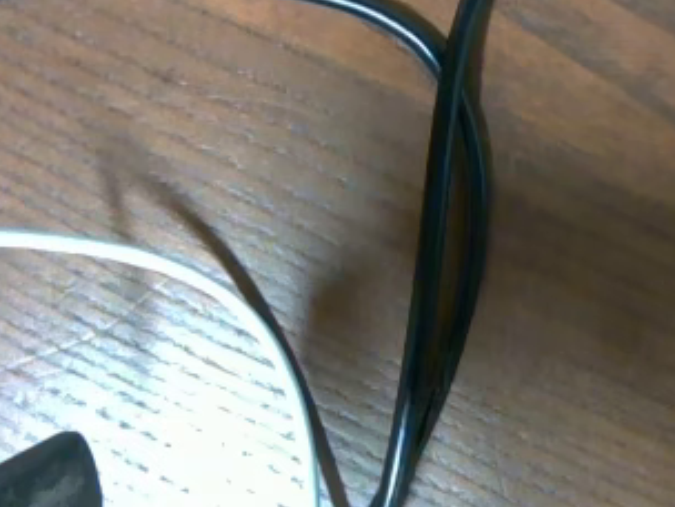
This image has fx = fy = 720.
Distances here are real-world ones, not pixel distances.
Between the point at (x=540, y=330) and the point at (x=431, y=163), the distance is 38 mm.
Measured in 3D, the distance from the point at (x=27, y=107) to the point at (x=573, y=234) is 110 mm.
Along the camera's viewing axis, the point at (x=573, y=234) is 133 mm out.
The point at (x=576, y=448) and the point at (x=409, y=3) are 92 mm apart.
